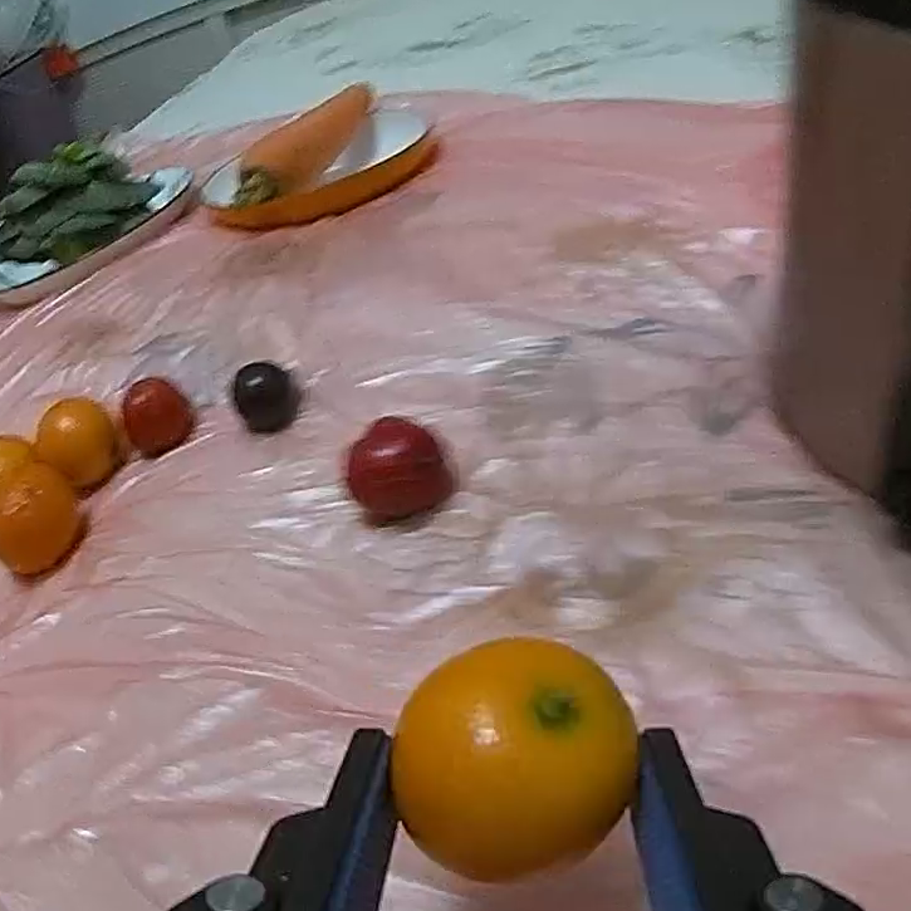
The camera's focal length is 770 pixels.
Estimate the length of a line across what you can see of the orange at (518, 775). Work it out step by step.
Actual span: about 3.3 cm
Edge pixels: (478, 646), (546, 866)
Apparent span = sqrt((546 - 478)^2 + (866 - 646)^2) = 230 px
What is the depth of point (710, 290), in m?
0.320
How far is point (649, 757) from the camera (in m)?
0.108
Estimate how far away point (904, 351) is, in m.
0.201
